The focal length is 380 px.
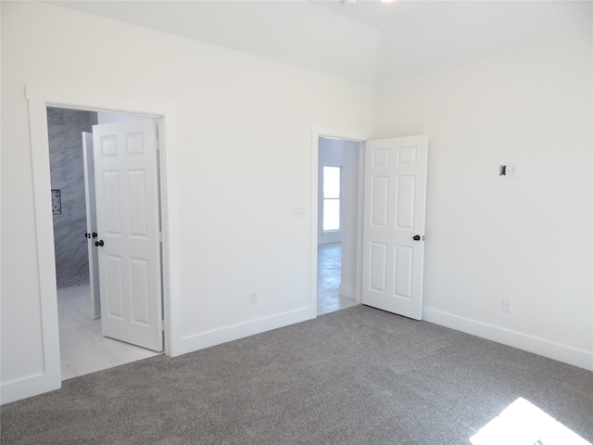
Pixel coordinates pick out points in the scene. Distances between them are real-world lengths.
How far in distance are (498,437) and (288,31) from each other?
11.4ft

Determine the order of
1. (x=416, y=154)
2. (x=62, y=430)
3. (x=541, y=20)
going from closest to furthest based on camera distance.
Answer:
(x=62, y=430) → (x=541, y=20) → (x=416, y=154)

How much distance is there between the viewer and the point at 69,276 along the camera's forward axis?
6.05m

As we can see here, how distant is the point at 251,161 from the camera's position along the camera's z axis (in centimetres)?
365

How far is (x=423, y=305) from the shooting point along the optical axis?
425cm

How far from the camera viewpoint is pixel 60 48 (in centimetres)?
261

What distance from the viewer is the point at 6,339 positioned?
2.53m

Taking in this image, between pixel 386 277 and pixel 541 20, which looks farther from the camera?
pixel 386 277

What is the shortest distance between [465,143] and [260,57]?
2.20 m

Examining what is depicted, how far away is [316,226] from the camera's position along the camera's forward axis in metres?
4.25

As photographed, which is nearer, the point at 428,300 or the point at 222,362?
the point at 222,362

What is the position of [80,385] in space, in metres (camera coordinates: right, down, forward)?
(-1.59, 1.20, 2.78)

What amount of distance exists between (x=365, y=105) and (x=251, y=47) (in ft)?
5.54

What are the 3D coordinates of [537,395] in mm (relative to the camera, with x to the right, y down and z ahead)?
(1720, 1231, 2686)

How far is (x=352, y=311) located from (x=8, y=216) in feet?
11.3

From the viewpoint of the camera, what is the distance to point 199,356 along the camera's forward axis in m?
3.28

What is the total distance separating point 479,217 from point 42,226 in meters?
3.74

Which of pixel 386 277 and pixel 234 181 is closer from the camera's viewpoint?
pixel 234 181

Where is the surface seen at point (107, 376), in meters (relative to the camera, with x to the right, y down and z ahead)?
(-1.45, 1.19, 2.91)

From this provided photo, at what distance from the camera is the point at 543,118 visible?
3.26m

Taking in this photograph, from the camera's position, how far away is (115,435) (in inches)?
87.7

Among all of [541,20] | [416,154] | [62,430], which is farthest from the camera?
[416,154]

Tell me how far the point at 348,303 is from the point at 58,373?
3174 mm
